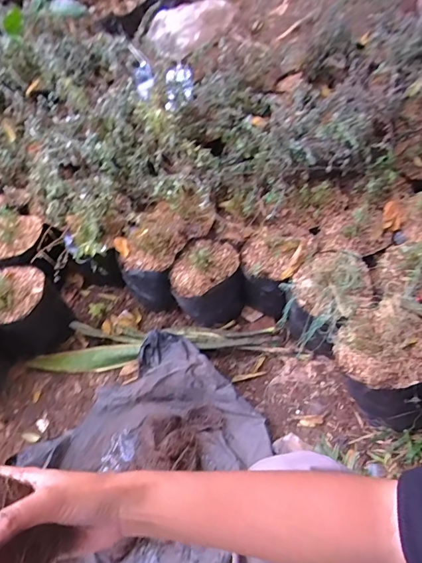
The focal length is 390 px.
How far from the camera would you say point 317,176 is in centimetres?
88.3

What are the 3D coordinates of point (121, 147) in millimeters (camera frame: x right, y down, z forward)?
(-221, -331, 973)

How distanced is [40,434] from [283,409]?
51.6cm

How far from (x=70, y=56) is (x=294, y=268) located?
0.997m

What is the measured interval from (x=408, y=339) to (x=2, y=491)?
58.1cm

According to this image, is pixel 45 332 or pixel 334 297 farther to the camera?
pixel 45 332

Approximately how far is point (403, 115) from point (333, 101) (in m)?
0.177

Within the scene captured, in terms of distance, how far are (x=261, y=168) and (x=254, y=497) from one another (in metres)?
0.716

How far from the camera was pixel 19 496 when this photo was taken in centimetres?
27.5

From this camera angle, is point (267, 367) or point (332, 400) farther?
point (267, 367)

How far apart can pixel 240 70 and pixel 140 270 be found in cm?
57.2

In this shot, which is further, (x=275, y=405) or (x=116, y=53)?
(x=116, y=53)

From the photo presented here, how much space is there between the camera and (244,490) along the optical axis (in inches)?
12.44

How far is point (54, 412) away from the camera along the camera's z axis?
2.837 ft

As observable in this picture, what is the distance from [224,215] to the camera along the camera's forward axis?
2.975 ft

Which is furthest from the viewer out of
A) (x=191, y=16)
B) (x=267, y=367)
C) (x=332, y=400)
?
(x=191, y=16)

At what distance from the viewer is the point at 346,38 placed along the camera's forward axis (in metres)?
1.055

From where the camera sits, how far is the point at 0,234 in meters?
0.919

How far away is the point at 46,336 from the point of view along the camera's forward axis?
925 mm

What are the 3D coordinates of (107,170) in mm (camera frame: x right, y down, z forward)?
(-243, -260, 920)

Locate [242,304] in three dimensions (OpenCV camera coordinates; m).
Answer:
(0.071, 0.052, 0.891)

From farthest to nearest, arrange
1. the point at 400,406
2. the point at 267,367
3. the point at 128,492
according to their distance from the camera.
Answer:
1. the point at 267,367
2. the point at 400,406
3. the point at 128,492

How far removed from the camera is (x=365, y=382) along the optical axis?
62.1cm
